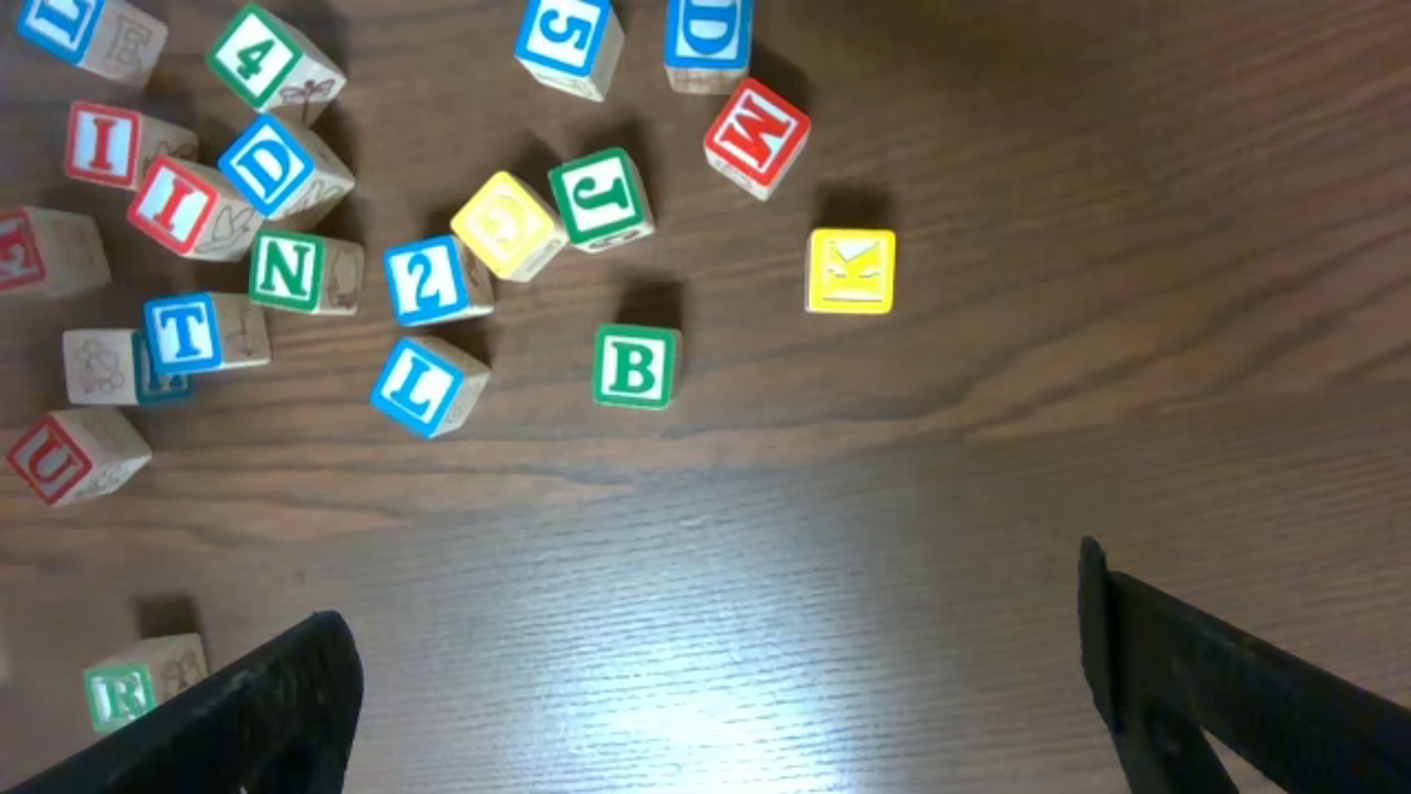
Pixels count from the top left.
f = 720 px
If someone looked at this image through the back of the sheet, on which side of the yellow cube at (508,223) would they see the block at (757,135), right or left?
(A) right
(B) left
B
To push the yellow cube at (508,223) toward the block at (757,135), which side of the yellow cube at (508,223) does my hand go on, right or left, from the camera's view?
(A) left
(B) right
A
